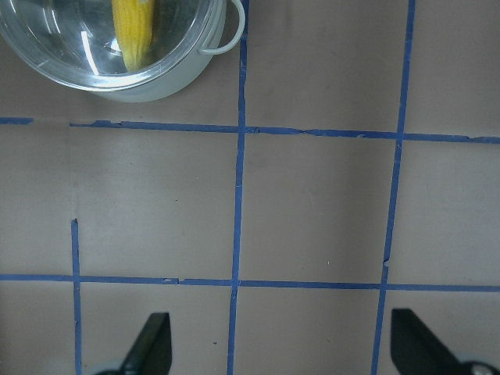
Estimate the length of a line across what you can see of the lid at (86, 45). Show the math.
Physical size ≈ 19.0 cm
Endpoints: (11, 45), (193, 45)
Size in the image = 193 - 11 = 182 px
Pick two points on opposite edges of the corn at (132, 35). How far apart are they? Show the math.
Physical size ≈ 4.1 cm
Endpoints: (116, 35), (151, 35)
Size in the image = 151 - 116 = 35 px
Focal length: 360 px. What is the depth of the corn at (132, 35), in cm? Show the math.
Distance from the camera = focal length * physical size / size in the image = 360 * 4.1 / 35 = 42.2 cm
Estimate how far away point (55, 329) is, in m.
0.57
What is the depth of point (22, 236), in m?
0.55
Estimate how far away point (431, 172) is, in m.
0.55
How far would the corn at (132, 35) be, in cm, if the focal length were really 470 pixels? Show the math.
Distance from the camera = focal length * physical size / size in the image = 470 * 4.1 / 35 = 55.1 cm
